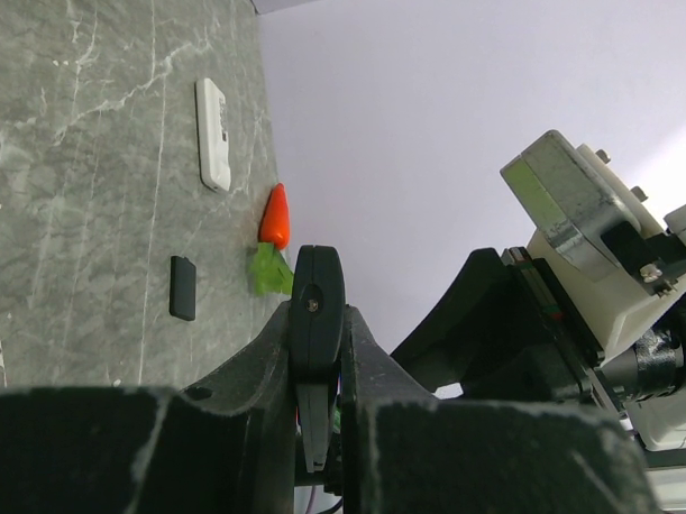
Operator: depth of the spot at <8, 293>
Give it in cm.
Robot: 23.8 centimetres
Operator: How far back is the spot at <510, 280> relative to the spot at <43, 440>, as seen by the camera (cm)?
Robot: 14.8 centimetres
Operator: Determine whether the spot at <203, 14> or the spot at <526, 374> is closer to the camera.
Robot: the spot at <526, 374>
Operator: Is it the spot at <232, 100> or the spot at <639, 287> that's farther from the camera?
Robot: the spot at <232, 100>
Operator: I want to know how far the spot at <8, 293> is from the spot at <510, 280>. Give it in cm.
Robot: 25.9 centimetres
